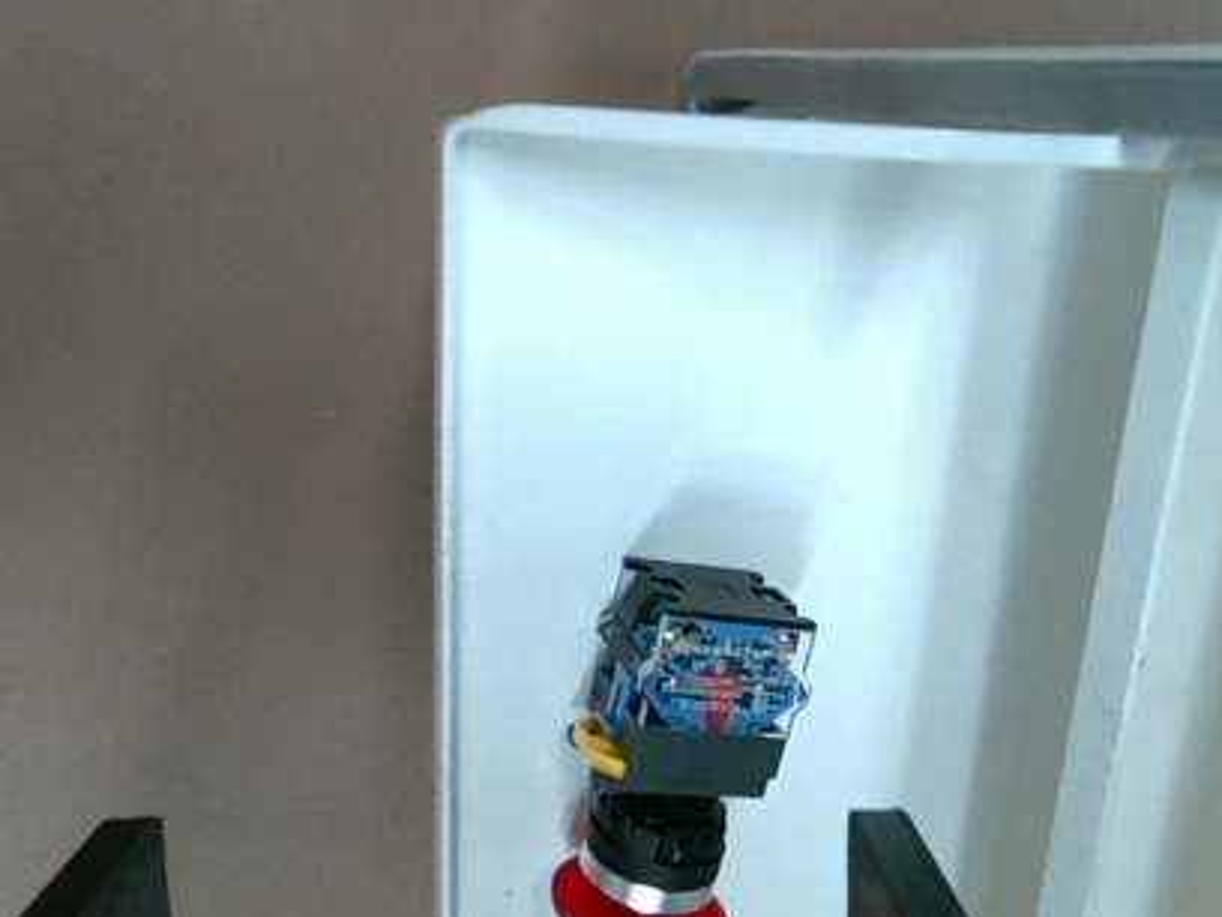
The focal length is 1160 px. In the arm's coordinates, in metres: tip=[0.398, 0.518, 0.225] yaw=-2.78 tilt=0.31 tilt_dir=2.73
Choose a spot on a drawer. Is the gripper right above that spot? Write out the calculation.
Drawer: at (519, 591)
Going straight down, the gripper lands at: (440, 596)
Offset right in the picture ≈ 0.016 m
Offset up in the picture ≈ -0.003 m
Picture right, in the arm's axes = (cos(yaw), sin(yaw)) = (cos(-2.78), sin(-2.78)) = (-0.935, -0.354)
Picture up, in the arm's axes = (-sin(yaw), cos(yaw)) = (0.354, -0.935)
Move = offset right * picture right + offset up * picture up = 0.016 * (-0.935, -0.354) + (-0.003) * (0.354, -0.935) = (-0.016, -0.003) m
Target = tip + move = (0.398, 0.518) + (-0.016, -0.003) = (0.382, 0.515) m
Length of the move = sqrt((-0.016)^2 + (-0.003)^2) = 0.016 m
Lined up (within 0.02 m)? 0.016 < 0.02, so yes
